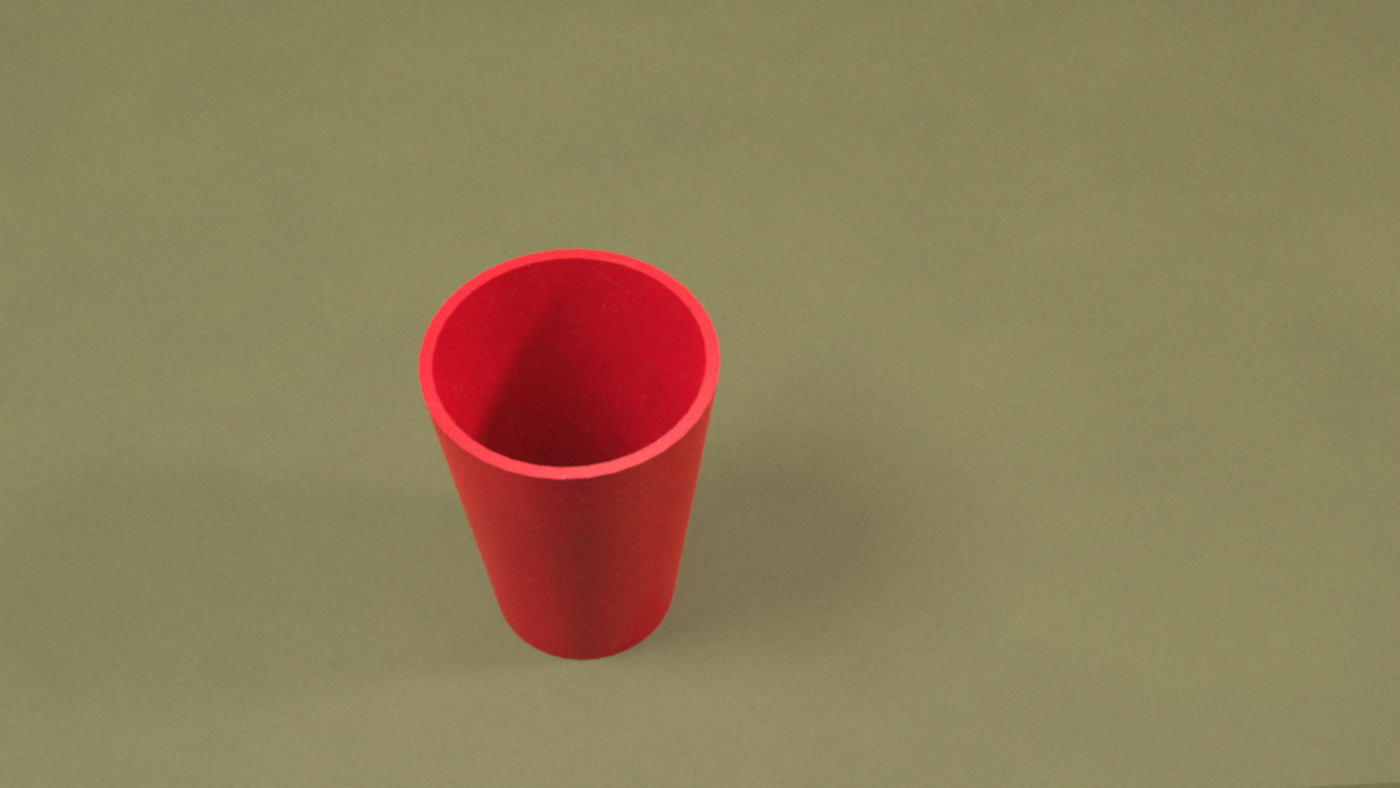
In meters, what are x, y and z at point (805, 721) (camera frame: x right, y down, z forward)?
(0.027, 0.083, 0.440)

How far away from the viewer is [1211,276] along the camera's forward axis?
54.0cm

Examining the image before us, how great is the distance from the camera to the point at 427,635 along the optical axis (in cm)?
45.5

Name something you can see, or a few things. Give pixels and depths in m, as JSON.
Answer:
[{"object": "cup", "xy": [574, 400], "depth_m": 0.446}]

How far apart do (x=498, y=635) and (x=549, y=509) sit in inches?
3.28

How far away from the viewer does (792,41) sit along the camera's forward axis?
609 mm

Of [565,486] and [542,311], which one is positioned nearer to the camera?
[565,486]

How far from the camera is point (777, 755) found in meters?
0.434

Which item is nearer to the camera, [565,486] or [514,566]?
[565,486]

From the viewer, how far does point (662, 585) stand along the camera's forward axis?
1.435 feet

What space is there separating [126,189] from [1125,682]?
344 millimetres

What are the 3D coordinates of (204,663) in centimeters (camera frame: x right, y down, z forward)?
(-12.8, 7.0, 44.9)

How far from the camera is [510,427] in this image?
44.2cm

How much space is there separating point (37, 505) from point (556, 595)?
0.161m

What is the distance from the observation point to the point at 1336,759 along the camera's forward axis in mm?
436

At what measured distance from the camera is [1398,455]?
49.7 cm

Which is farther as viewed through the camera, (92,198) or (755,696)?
(92,198)

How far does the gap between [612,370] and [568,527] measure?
60 millimetres
